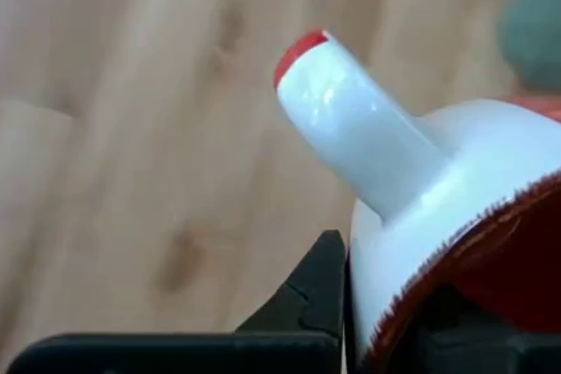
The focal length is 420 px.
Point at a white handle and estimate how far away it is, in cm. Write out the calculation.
Position in the image: (370, 141)
Opposite edges: (285, 55), (421, 191)
Size in the image = √((421 - 285)² + (191 - 55)²) = 192 px
True size ≈ 3.3 cm
Distance from the camera = focal length × true size / size in the image = 420 × 3.3 / 192 = 7.2 cm
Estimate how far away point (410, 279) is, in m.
0.062
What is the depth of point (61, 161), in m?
0.210
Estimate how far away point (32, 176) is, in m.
0.208
